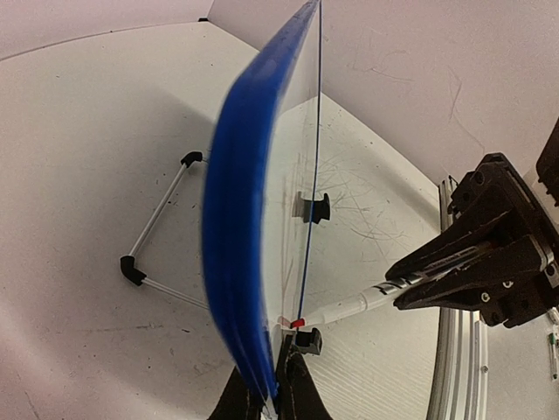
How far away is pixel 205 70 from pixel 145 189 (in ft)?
0.979

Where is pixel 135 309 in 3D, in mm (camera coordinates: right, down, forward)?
(-101, 77, 196)

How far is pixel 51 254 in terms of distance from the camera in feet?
0.610

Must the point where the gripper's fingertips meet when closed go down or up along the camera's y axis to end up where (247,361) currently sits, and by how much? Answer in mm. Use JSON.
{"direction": "up", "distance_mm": 20}

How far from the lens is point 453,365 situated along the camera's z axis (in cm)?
27.7

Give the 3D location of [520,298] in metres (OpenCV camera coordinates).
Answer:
(0.151, 0.057, 0.130)

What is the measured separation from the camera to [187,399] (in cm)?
17.0

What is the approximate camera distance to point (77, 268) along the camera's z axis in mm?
191

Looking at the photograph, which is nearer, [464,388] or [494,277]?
[494,277]

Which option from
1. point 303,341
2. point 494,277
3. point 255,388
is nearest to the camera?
point 255,388

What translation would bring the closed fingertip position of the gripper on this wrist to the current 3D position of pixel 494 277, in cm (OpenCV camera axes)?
(11.0, -1.6, 2.2)

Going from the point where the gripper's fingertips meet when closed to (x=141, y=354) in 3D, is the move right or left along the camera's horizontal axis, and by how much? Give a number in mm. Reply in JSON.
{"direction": "left", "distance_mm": 92}

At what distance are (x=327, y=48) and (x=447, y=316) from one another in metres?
0.592

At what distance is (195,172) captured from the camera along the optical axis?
12.17 inches

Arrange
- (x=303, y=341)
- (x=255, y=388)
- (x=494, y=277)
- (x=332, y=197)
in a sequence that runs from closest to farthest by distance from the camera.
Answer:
1. (x=255, y=388)
2. (x=494, y=277)
3. (x=303, y=341)
4. (x=332, y=197)

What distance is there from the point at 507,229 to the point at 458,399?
0.258m

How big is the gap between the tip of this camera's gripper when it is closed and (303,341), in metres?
0.142

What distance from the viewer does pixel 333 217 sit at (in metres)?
0.366

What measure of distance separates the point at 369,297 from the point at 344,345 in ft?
0.511

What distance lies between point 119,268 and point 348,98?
613 mm

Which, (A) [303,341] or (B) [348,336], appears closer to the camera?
(A) [303,341]

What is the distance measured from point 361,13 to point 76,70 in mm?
567

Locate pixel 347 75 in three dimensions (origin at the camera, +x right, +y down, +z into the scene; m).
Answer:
(0.173, -0.297, 0.629)

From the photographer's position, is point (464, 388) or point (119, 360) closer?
point (119, 360)

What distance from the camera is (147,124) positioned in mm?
324

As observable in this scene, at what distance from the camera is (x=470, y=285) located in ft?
0.401

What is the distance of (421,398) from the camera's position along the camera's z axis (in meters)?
0.245
